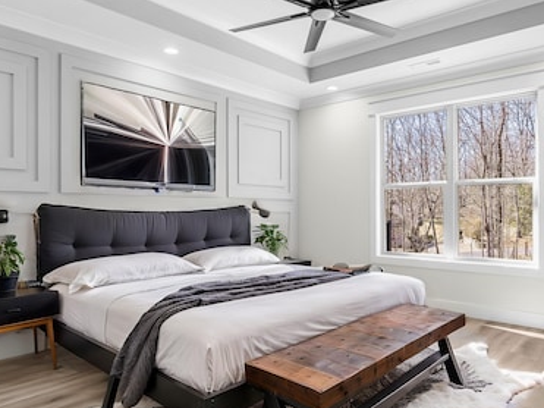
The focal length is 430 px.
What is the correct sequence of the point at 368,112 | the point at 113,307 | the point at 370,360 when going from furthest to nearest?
1. the point at 368,112
2. the point at 113,307
3. the point at 370,360

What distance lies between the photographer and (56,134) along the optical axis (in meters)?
3.58

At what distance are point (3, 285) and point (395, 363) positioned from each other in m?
2.59

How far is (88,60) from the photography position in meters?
3.74

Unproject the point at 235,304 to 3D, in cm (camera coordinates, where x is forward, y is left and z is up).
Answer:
(236, 19, -55)

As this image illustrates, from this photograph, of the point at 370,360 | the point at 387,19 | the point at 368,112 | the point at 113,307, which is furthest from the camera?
the point at 368,112

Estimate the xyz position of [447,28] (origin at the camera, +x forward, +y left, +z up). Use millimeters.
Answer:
(3784, -1574, 1560)

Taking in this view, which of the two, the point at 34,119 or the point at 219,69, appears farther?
the point at 219,69

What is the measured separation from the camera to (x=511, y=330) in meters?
3.76

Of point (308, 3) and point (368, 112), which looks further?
point (368, 112)

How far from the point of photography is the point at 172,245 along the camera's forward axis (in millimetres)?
4157

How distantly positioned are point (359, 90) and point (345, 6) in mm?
2419

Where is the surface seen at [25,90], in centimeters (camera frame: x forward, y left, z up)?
(341, 190, 88)

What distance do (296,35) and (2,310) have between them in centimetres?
332

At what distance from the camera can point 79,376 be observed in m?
2.95

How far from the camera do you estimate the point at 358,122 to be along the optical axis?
509 cm

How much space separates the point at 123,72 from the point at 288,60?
5.65 ft

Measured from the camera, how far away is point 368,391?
2603 millimetres

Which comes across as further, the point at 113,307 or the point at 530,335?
the point at 530,335

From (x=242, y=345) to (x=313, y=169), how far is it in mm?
3795

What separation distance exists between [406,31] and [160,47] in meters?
2.27

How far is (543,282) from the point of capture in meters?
3.79

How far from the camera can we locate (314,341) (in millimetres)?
2157
